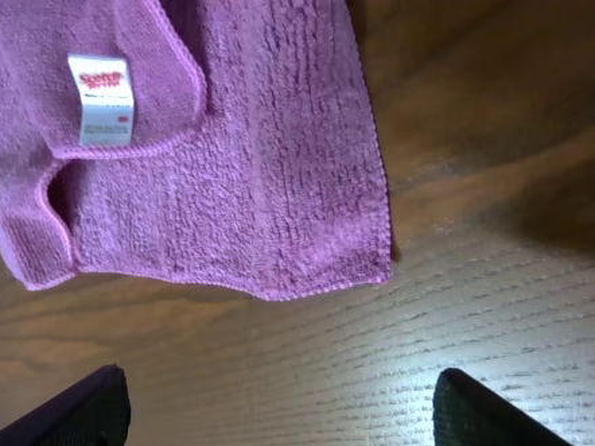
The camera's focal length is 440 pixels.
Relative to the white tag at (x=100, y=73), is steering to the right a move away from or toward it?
Away from.

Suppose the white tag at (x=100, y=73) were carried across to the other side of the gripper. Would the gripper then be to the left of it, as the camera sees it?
Yes.

